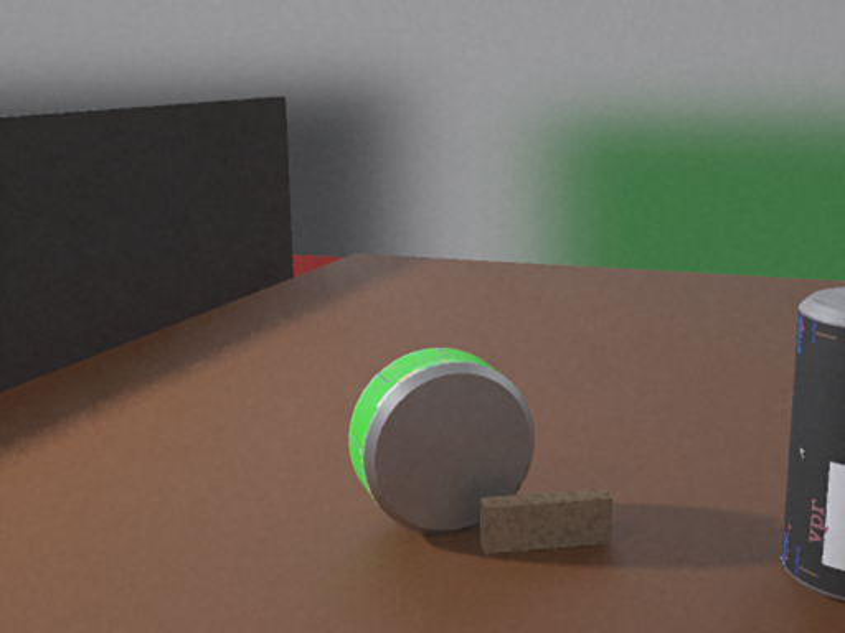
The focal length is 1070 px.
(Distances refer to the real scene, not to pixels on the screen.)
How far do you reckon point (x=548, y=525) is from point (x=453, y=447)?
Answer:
roughly 56 mm
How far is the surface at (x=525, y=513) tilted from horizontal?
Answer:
roughly 89 degrees
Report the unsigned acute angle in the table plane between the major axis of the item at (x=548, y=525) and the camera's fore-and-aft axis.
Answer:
roughly 81 degrees
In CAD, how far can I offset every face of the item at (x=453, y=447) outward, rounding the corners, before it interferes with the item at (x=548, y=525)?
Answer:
roughly 12 mm
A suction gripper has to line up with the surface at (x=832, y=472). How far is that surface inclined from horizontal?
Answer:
roughly 90 degrees
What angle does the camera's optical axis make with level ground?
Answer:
roughly 14 degrees
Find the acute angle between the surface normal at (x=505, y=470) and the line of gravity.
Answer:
roughly 90 degrees
